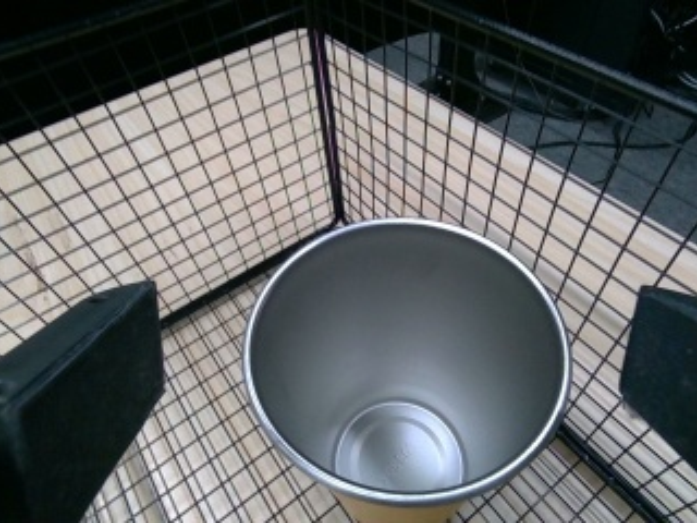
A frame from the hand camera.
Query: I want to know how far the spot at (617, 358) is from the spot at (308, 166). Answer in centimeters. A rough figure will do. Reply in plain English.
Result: Straight-line distance, the spot at (617, 358) to the spot at (308, 166): 24 cm.
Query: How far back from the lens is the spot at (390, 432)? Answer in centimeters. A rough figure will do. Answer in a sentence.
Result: The picture puts the spot at (390, 432) at a depth of 22 cm.
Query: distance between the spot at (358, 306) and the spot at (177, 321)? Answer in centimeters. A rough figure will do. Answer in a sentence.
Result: The estimated distance from the spot at (177, 321) to the spot at (358, 306) is 14 cm.
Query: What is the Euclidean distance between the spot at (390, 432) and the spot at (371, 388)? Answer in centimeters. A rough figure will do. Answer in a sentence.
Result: A straight line from the spot at (390, 432) to the spot at (371, 388) would be 2 cm long.
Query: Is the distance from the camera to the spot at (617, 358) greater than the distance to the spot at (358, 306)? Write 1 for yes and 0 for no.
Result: 1
